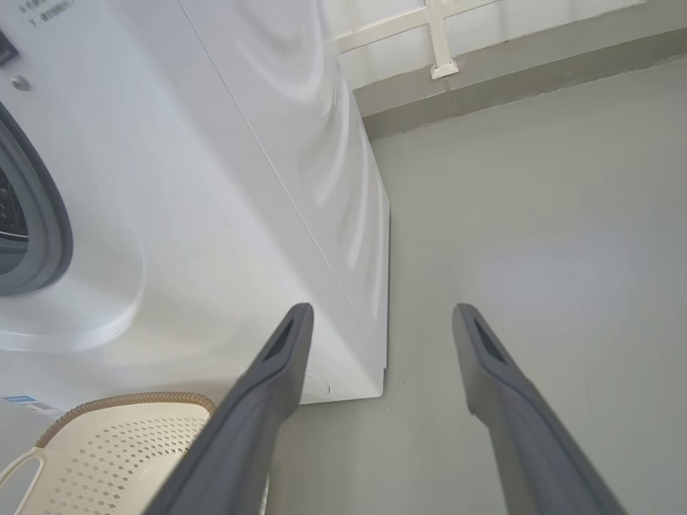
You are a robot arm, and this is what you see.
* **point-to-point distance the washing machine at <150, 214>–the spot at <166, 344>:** 181 mm
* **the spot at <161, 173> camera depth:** 213 mm
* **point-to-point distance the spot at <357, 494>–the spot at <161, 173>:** 364 mm
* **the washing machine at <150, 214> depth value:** 237 mm
